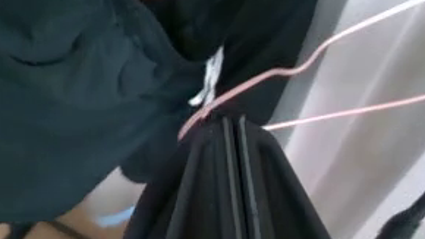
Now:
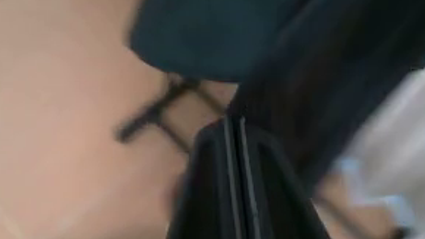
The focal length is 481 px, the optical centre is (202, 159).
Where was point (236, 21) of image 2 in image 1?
[28, 165]
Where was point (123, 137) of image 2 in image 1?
out of view
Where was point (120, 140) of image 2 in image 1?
out of view
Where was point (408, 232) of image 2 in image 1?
out of view
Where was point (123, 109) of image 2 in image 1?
out of view
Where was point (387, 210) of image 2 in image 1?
out of view
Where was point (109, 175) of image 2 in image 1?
out of view
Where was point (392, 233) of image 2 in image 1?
out of view
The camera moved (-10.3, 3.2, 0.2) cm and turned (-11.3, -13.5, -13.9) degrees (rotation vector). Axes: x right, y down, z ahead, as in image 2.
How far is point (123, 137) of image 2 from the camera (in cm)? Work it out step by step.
In image 1: out of view, so can't triangulate
Depth by eye ≈ 140.0 cm
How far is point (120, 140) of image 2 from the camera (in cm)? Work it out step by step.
In image 1: out of view, so can't triangulate
Depth by eye ≈ 140.7 cm
